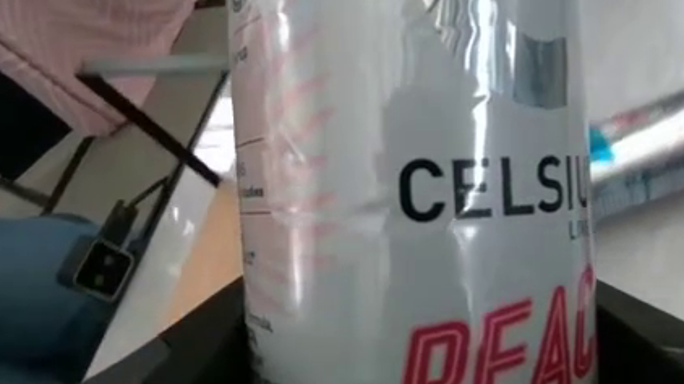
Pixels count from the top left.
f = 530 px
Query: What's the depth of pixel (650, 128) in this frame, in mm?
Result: 280 mm
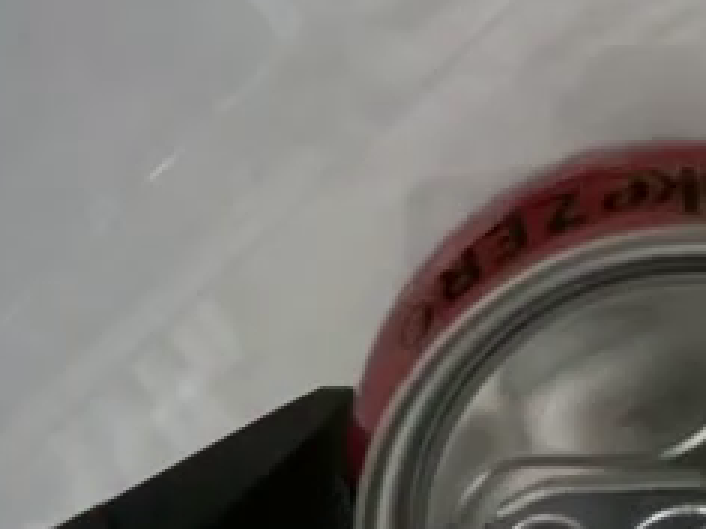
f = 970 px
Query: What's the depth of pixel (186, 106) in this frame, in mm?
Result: 210 mm
